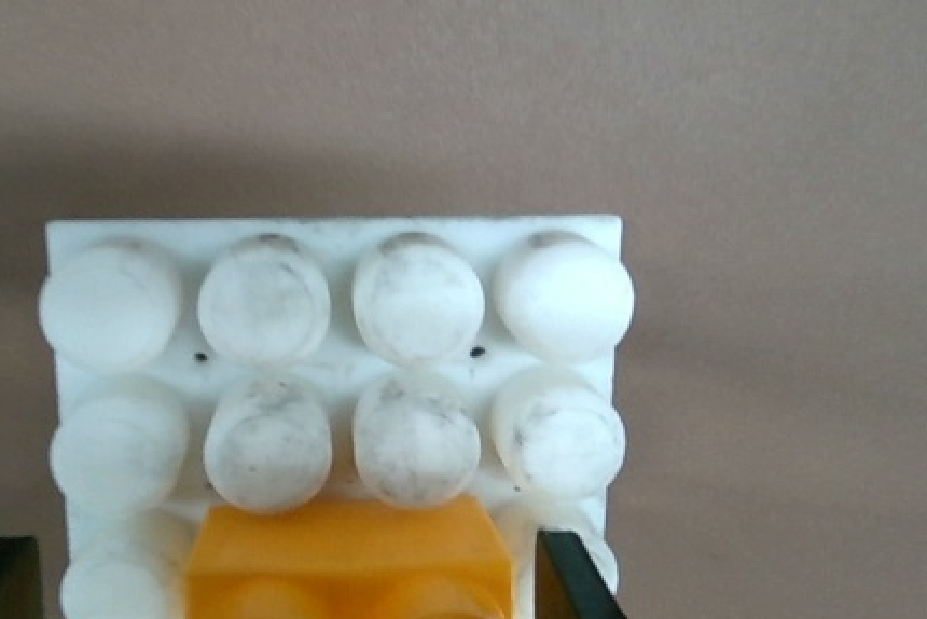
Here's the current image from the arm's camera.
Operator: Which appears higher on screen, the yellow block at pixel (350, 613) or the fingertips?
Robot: The fingertips
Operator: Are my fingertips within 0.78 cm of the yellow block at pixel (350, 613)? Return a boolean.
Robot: False
